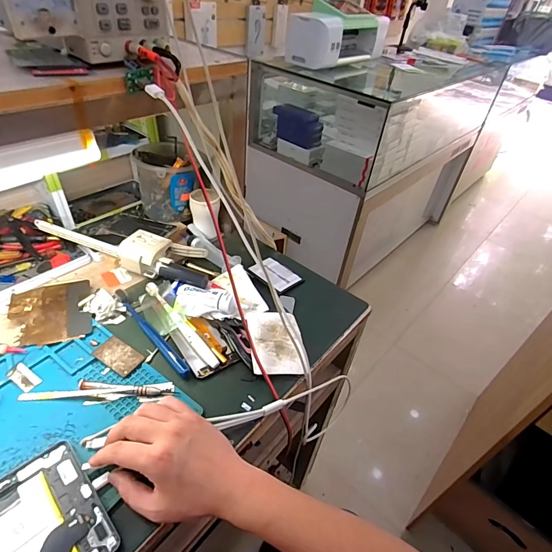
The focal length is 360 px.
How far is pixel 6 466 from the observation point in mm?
363

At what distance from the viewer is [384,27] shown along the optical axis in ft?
4.372

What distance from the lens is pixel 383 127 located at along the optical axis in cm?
107.0

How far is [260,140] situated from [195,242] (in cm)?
92.1

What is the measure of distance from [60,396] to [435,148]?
1560 mm

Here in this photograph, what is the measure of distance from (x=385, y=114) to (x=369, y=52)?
1.567 feet

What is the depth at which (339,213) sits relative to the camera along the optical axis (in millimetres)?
1307

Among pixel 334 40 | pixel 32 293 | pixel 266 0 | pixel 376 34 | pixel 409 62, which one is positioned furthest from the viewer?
pixel 266 0

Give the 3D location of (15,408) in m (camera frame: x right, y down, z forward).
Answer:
(-0.299, 0.152, 0.410)

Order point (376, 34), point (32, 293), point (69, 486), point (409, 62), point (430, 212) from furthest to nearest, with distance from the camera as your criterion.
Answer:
point (430, 212) > point (409, 62) > point (376, 34) > point (32, 293) > point (69, 486)

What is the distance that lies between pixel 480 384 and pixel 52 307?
4.951ft

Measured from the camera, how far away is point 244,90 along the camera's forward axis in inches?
21.64

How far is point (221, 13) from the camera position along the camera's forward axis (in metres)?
1.629

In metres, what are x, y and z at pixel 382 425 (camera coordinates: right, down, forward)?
(0.414, 0.580, 1.387)

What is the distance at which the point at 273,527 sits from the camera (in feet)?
1.058

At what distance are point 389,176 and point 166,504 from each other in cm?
120.7

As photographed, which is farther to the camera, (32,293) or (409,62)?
(409,62)

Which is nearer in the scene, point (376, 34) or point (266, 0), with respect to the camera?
point (376, 34)

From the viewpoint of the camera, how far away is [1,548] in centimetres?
30.7

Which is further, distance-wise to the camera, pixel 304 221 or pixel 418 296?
pixel 418 296

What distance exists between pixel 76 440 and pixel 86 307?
199 millimetres

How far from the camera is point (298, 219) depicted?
4.738 ft

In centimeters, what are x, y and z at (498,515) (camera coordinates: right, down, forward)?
(55.8, 60.2, 89.7)
